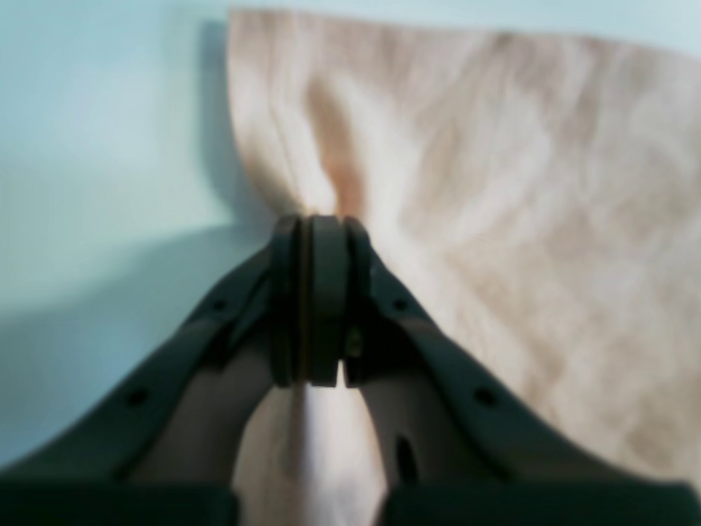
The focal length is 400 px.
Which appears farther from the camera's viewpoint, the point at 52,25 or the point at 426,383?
the point at 52,25

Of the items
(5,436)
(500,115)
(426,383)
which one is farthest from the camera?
(500,115)

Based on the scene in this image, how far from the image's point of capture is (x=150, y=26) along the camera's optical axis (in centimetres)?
14.1

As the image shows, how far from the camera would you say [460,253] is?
0.470 ft

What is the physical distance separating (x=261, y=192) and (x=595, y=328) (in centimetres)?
12.6

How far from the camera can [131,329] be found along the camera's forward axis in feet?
0.397

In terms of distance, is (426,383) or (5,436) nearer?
(426,383)

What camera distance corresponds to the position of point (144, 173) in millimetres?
131

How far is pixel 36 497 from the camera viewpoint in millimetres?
37

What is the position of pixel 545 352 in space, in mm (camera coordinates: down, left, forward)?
(31, -67, 143)

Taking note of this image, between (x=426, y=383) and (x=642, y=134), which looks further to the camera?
(x=642, y=134)

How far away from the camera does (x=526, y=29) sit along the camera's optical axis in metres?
0.160

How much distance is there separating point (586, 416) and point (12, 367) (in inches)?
7.45

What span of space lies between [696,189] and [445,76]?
0.103m

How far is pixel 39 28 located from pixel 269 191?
10.6cm

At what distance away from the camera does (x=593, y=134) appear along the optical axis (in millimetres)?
156

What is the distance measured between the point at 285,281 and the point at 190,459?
0.040m

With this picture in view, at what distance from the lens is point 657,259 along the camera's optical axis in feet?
0.503

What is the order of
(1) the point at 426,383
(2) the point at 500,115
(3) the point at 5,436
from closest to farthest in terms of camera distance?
(1) the point at 426,383, (3) the point at 5,436, (2) the point at 500,115

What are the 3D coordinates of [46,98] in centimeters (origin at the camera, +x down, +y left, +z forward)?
(-5.8, 10.7, 13.0)

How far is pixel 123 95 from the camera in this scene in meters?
0.135

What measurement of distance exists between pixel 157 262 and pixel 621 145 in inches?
6.81

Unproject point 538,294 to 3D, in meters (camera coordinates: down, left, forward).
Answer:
(0.011, -0.066, 0.146)
